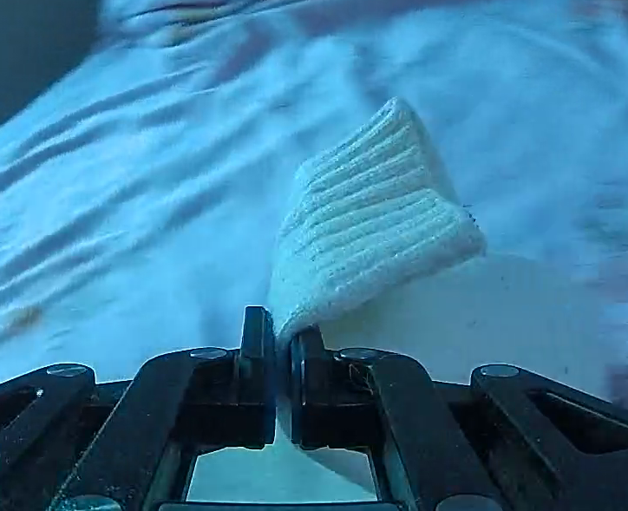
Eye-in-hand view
**From where this photo was taken, how far away is the point at (x=284, y=60) in centimetres? A rough figure will do. Just the number.**
58

**How far into the scene is the point at (x=29, y=432), counting from the camera in centimetres? A rough figure will do. Just the number.**
7

**Give me the depth of the point at (x=82, y=261). Report lengths in centimetres. A rough figure will do. Just the number.**
48

**Which of the two, the point at (x=369, y=74) or the point at (x=338, y=427), is further from the camera?**
point at (x=369, y=74)

**The point at (x=29, y=432) and the point at (x=515, y=420): distance in centimetres? A rough figure will do. Just the number.**
6

**Of the two, the point at (x=317, y=40) and the point at (x=515, y=420), which is closest to the camera?**
point at (x=515, y=420)

